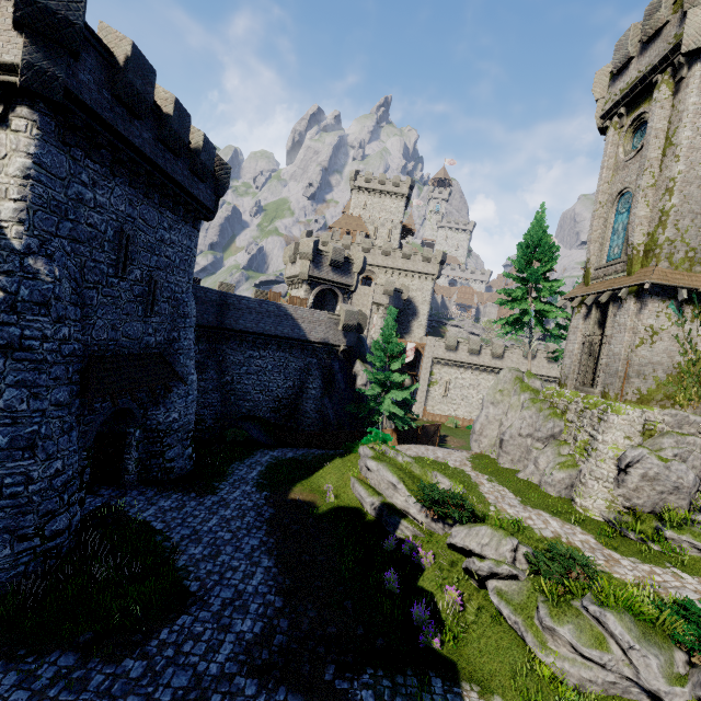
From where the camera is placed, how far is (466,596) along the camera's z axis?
11.9 meters

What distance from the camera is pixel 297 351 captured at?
2898cm

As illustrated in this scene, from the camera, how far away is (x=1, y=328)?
384 inches

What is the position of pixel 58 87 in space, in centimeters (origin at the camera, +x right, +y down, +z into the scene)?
(-802, -723, 962)

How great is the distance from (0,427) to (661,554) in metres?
21.8

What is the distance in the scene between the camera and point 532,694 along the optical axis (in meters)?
8.48

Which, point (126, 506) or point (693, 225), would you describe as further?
point (693, 225)

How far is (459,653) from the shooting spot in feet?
33.6

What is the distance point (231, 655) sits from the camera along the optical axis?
9.10m

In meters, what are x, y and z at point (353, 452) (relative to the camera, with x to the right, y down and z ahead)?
(0.18, 6.59, 22.55)

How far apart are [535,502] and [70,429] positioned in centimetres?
1910

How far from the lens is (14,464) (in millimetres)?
9883

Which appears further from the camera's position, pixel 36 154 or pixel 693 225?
pixel 693 225

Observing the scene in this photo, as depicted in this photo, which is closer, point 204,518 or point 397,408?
point 204,518

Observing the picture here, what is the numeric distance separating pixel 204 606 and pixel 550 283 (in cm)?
2854

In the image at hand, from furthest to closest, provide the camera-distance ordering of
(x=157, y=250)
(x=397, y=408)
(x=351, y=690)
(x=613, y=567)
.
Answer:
(x=397, y=408) > (x=157, y=250) > (x=613, y=567) > (x=351, y=690)

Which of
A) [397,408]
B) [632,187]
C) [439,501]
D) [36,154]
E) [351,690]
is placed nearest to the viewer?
[351,690]

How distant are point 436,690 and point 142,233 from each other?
18.3 m

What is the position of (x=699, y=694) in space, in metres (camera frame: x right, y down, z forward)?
(8.23, 8.13, 8.27)

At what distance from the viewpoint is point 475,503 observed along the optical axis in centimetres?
1442

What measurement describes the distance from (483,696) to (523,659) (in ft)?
4.76

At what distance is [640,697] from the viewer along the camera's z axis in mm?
8570

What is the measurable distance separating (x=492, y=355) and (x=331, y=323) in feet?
83.7
